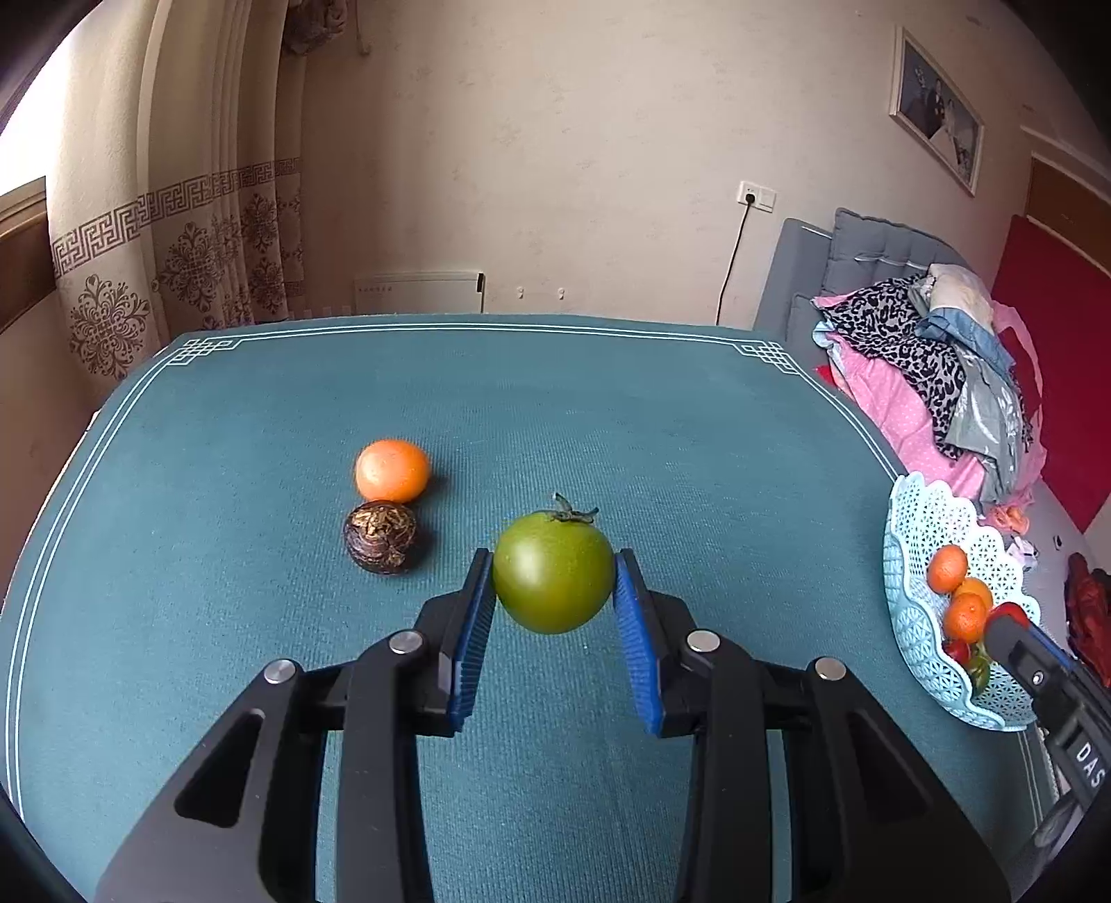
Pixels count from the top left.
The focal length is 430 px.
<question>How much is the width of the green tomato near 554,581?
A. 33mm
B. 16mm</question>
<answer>A</answer>
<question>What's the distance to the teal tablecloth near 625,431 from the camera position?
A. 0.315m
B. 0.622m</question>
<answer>A</answer>
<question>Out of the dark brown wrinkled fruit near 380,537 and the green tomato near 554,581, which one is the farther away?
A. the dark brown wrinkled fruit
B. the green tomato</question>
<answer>A</answer>
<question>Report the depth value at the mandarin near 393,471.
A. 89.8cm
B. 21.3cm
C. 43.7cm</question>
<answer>B</answer>
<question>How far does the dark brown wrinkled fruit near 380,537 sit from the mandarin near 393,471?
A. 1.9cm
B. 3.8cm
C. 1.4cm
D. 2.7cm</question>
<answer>B</answer>
